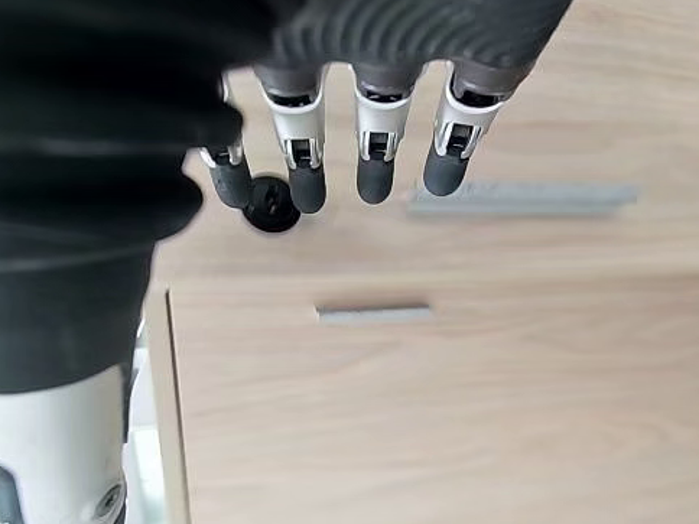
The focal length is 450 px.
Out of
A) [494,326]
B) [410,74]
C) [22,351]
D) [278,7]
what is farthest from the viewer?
[494,326]

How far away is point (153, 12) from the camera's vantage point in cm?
6.3

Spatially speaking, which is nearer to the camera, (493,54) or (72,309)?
(72,309)

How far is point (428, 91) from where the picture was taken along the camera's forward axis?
40.8 cm

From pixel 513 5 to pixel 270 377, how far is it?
0.379m

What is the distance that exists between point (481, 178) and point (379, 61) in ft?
1.171

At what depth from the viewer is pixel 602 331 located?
527 millimetres

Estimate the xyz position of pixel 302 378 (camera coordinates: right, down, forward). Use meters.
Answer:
(-0.045, 0.113, 0.430)

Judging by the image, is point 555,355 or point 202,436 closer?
point 202,436

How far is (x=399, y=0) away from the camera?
0.280ft

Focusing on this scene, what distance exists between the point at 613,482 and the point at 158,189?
696mm

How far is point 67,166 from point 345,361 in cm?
40.4

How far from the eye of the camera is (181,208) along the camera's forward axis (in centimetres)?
7.6

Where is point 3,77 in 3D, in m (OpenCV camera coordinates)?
(-0.043, -0.023, 0.054)

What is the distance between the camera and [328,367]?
43.6 centimetres

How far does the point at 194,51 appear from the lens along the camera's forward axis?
0.236ft

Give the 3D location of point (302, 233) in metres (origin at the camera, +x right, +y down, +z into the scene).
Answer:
(-0.041, -0.025, 0.399)

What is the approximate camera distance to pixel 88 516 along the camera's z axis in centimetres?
9.0

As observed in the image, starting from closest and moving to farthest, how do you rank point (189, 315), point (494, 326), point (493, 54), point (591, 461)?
point (493, 54) → point (189, 315) → point (494, 326) → point (591, 461)

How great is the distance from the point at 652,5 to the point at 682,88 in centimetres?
8.3

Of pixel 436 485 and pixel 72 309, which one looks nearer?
pixel 72 309

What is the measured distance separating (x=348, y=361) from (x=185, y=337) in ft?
0.519

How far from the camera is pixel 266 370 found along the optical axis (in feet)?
1.371
